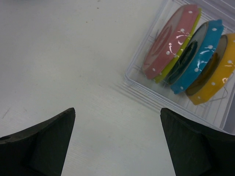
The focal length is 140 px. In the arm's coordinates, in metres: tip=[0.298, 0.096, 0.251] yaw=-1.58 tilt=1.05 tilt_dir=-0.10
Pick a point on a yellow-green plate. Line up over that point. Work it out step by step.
Yellow-green plate: pixel (178, 53)
Where the gripper would land: (103, 116)
Offset right in the picture ≈ 0.133 m
Offset up in the picture ≈ 0.114 m
Picture right, in the arm's axes = (cos(yaw), sin(yaw)) = (cos(-1.58), sin(-1.58)) = (-0.009, -1.000)
Picture up, in the arm's axes = (-sin(yaw), cos(yaw)) = (1.000, -0.009)
Move = offset right * picture right + offset up * picture up = 0.133 * (-0.009, -1.000) + 0.114 * (1.000, -0.009) = (0.113, -0.134) m
New position = tip + move = (0.298, 0.096) + (0.113, -0.134) = (0.411, -0.038) m
Distance to move = sqrt(0.113^2 + (-0.134)^2) = 0.175 m
Lined up already (within 0.02 m)? 0.175 >= 0.02, so no
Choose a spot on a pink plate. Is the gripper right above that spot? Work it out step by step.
Pink plate: pixel (170, 40)
Where the gripper would land: (103, 116)
Offset right in the picture ≈ 0.117 m
Offset up in the picture ≈ 0.139 m
Picture right, in the arm's axes = (cos(yaw), sin(yaw)) = (cos(-1.58), sin(-1.58)) = (-0.009, -1.000)
Picture up, in the arm's axes = (-sin(yaw), cos(yaw)) = (1.000, -0.009)
Move = offset right * picture right + offset up * picture up = 0.117 * (-0.009, -1.000) + 0.139 * (1.000, -0.009) = (0.138, -0.118) m
New position = tip + move = (0.298, 0.096) + (0.138, -0.118) = (0.436, -0.022) m
Distance to move = sqrt(0.138^2 + (-0.118)^2) = 0.182 m
Lined up (within 0.02 m)? 0.182 >= 0.02, so no
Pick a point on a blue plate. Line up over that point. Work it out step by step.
Blue plate: pixel (200, 56)
Where the gripper would land: (103, 116)
Offset right in the picture ≈ 0.175 m
Offset up in the picture ≈ 0.110 m
Picture right, in the arm's axes = (cos(yaw), sin(yaw)) = (cos(-1.58), sin(-1.58)) = (-0.009, -1.000)
Picture up, in the arm's axes = (-sin(yaw), cos(yaw)) = (1.000, -0.009)
Move = offset right * picture right + offset up * picture up = 0.175 * (-0.009, -1.000) + 0.110 * (1.000, -0.009) = (0.108, -0.176) m
New position = tip + move = (0.298, 0.096) + (0.108, -0.176) = (0.406, -0.080) m
Distance to move = sqrt(0.108^2 + (-0.176)^2) = 0.206 m
Lined up already (within 0.02 m)? 0.206 >= 0.02, so no
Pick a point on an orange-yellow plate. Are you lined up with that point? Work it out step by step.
Orange-yellow plate: pixel (218, 73)
Where the gripper would land: (103, 116)
Offset right in the picture ≈ 0.219 m
Offset up in the picture ≈ 0.080 m
Picture right, in the arm's axes = (cos(yaw), sin(yaw)) = (cos(-1.58), sin(-1.58)) = (-0.009, -1.000)
Picture up, in the arm's axes = (-sin(yaw), cos(yaw)) = (1.000, -0.009)
Move = offset right * picture right + offset up * picture up = 0.219 * (-0.009, -1.000) + 0.080 * (1.000, -0.009) = (0.078, -0.220) m
New position = tip + move = (0.298, 0.096) + (0.078, -0.220) = (0.376, -0.124) m
Distance to move = sqrt(0.078^2 + (-0.220)^2) = 0.233 m
Lined up (within 0.02 m)? 0.233 >= 0.02, so no
